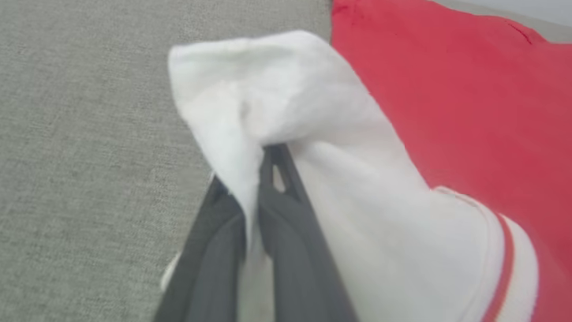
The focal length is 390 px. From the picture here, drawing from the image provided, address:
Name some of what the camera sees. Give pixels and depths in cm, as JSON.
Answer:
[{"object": "shirt", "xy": [562, 140], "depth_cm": 27.0}]

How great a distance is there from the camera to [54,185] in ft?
0.60

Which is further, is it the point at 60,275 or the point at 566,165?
the point at 566,165

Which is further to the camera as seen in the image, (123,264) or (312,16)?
(312,16)

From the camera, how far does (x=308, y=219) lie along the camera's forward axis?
0.247 ft

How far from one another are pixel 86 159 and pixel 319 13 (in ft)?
0.75

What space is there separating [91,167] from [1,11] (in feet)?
0.55

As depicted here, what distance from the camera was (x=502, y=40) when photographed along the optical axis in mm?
336

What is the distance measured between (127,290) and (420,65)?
0.25 m

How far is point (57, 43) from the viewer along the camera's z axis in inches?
9.51

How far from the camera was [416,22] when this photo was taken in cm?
32.8

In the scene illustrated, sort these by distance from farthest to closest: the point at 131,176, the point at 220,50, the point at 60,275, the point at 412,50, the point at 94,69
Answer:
the point at 412,50, the point at 94,69, the point at 131,176, the point at 60,275, the point at 220,50

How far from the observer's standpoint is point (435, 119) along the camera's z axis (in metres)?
0.26

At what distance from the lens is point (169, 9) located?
288 millimetres

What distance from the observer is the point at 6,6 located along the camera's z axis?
0.26 m

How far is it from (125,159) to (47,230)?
0.05 m

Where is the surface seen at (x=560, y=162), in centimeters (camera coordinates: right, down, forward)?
(18.0, 0.1, 25.5)

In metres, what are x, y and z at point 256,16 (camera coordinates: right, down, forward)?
(-0.025, -0.117, 0.303)
